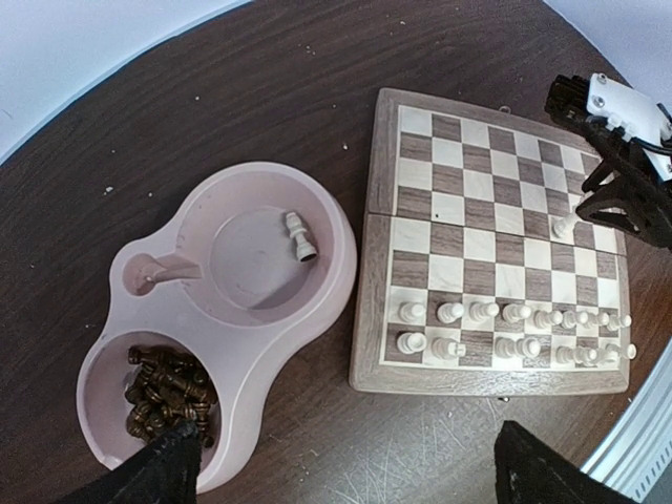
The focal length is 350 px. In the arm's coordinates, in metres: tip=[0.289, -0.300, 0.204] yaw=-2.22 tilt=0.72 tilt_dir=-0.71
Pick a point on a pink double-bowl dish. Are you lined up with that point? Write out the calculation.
Pink double-bowl dish: at (215, 288)
Going straight down, the gripper lands at: (335, 393)
Offset right in the image ≈ -0.102 m
Offset up in the image ≈ 0.083 m
Image right, in the arm's axes = (cos(yaw), sin(yaw)) = (cos(-2.22), sin(-2.22)) = (-0.605, -0.797)
Image up, in the arm's axes = (-sin(yaw), cos(yaw)) = (0.797, -0.605)
Move = offset right · image right + offset up · image up = -0.102 · (-0.605, -0.797) + 0.083 · (0.797, -0.605) = (0.128, 0.031) m
New position = tip + move = (0.289, -0.300) + (0.128, 0.031) = (0.417, -0.269) m
Length of the move = √(0.128² + 0.031²) = 0.132 m
Lined up (within 0.02 m)? 0.132 ≥ 0.02, so no
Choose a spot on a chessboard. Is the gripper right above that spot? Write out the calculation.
Chessboard: at (473, 183)
Going straight down, the gripper lands at: (335, 393)
Offset right in the image ≈ 0.123 m
Offset up in the image ≈ 0.182 m
Image right, in the arm's axes = (cos(yaw), sin(yaw)) = (cos(-2.22), sin(-2.22)) = (-0.605, -0.797)
Image up, in the arm's axes = (-sin(yaw), cos(yaw)) = (0.797, -0.605)
Move = offset right · image right + offset up · image up = 0.123 · (-0.605, -0.797) + 0.182 · (0.797, -0.605) = (0.071, -0.208) m
New position = tip + move = (0.289, -0.300) + (0.071, -0.208) = (0.360, -0.508) m
Length of the move = √(0.071² + (-0.208)²) = 0.220 m
Lined up (within 0.02 m)? 0.220 ≥ 0.02, so no
